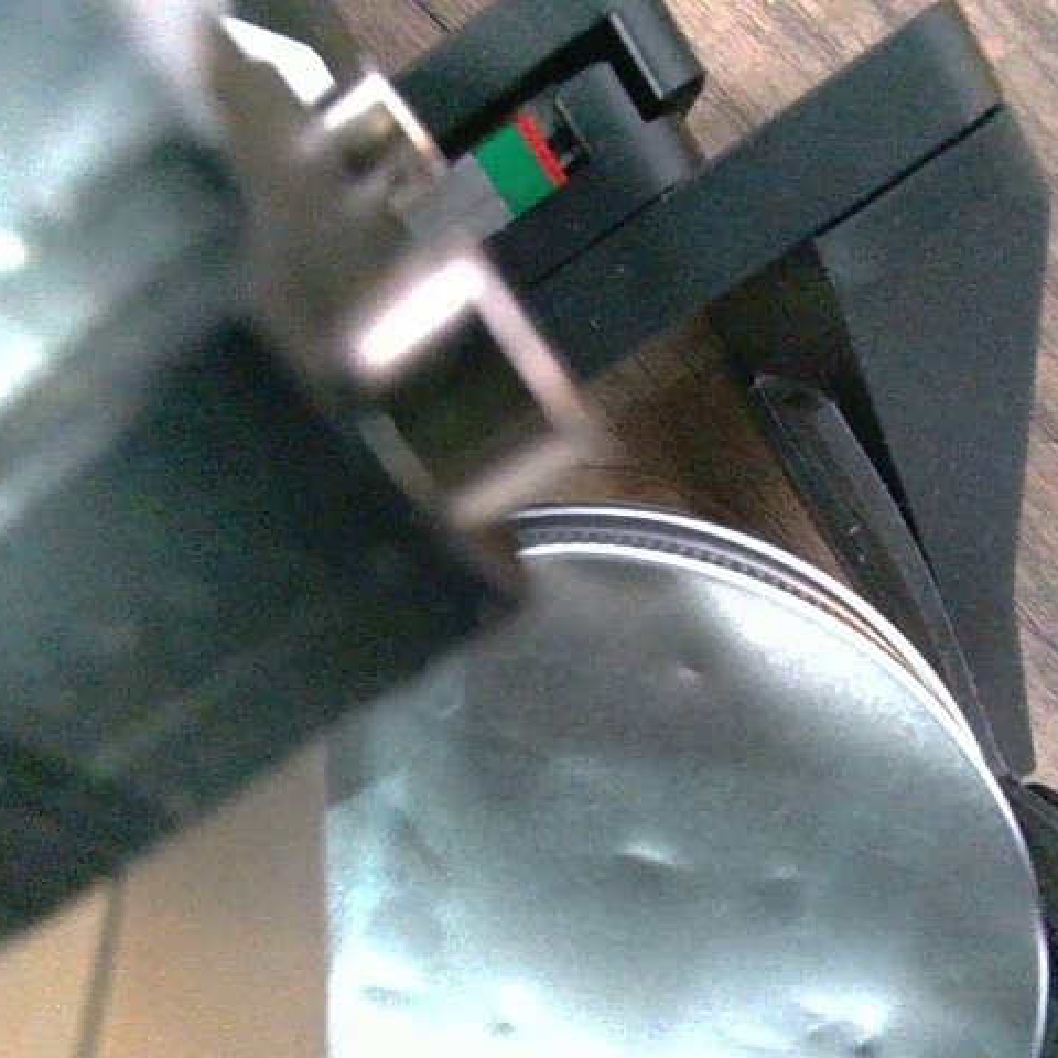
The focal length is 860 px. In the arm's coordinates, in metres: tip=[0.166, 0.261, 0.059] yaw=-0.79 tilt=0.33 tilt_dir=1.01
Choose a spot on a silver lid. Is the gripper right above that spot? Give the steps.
Silver lid: pixel (691, 816)
Where the gripper would land: (580, 839)
Offset right in the image ≈ 0.011 m
Offset up in the image ≈ 0.010 m
Image right, in the arm's axes = (cos(yaw), sin(yaw)) = (cos(-0.79), sin(-0.79)) = (0.704, -0.710)
Image up, in the arm's axes = (-sin(yaw), cos(yaw)) = (0.710, 0.704)
Move = offset right × image right + offset up × image up = 0.011 × (0.704, -0.710) + 0.010 × (0.710, 0.704) = (0.015, -0.001) m
Goal = tip + move = (0.166, 0.261) + (0.015, -0.001) = (0.181, 0.260) m
Length of the move = √(0.015² + (-0.001)²) = 0.015 m
Lined up (within 0.02 m)? 0.015 < 0.02, so yes
